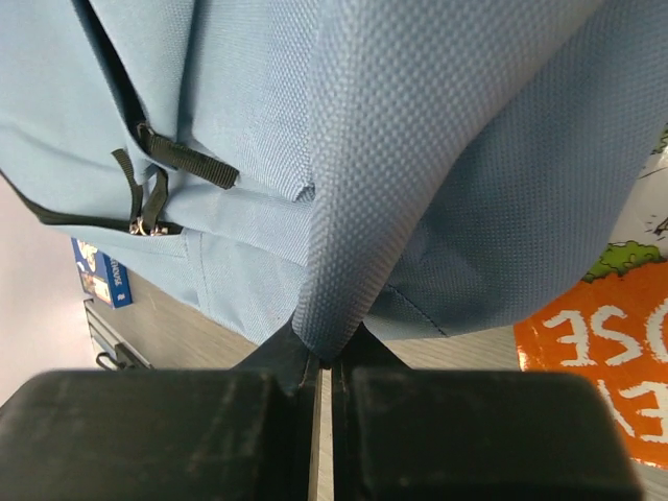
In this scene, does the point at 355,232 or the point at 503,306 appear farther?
the point at 503,306

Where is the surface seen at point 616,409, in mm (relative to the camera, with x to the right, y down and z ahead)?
(72, 41, 103)

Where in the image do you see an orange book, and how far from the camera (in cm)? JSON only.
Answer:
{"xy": [605, 365], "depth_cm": 10.5}

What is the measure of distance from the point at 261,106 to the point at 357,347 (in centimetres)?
9.1

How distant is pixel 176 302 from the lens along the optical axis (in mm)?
409

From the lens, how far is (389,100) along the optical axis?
7.0 cm

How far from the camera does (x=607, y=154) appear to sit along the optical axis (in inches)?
3.58

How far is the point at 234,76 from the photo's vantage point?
147 mm

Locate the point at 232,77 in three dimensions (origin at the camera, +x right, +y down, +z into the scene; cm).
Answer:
(-3.7, -6.2, 14.7)

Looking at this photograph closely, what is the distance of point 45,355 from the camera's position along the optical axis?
0.737m

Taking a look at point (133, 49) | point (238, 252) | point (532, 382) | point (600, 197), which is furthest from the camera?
point (238, 252)

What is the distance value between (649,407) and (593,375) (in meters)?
0.013

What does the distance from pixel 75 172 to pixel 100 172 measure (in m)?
0.025

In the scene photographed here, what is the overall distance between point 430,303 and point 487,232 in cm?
2.9

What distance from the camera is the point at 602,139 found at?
0.298 feet

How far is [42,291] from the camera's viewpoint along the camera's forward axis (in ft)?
2.344

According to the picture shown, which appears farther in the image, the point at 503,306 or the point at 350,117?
the point at 503,306

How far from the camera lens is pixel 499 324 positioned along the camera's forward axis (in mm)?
118
